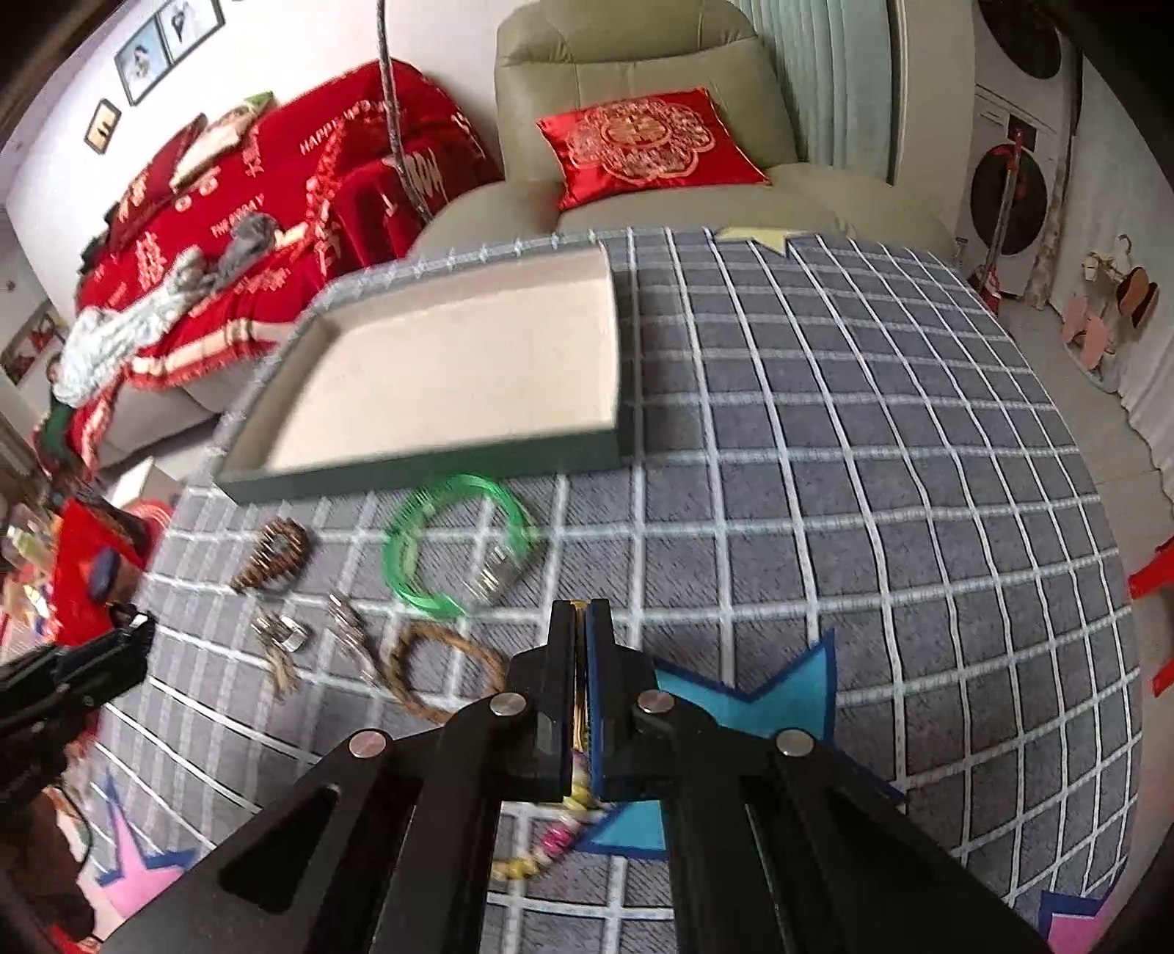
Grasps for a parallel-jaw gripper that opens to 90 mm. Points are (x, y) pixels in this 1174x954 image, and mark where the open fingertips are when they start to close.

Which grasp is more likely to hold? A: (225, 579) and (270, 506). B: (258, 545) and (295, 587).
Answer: B

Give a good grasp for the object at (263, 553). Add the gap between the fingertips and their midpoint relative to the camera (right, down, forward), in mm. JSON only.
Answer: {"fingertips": [[237, 608], [311, 521]], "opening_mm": 78, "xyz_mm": [-189, 40, 235]}

